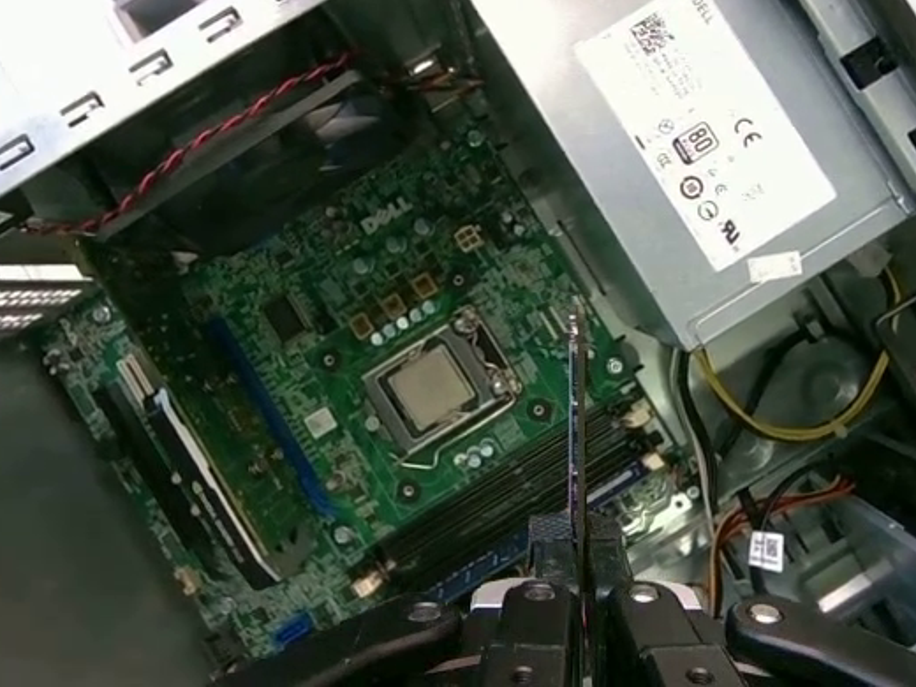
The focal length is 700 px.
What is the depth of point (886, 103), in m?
0.195
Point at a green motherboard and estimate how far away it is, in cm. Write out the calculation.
Position in the image: (358, 374)
Endpoints: (121, 471), (566, 314)
Size in the image = √((566 - 121)² + (471 - 314)²) = 472 px
Real size ≈ 23.2 cm
Distance = focal length · real size / size in the image = 700 · 23.2 / 472 = 34.4 cm
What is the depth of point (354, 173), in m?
0.292
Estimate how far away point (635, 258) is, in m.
0.204
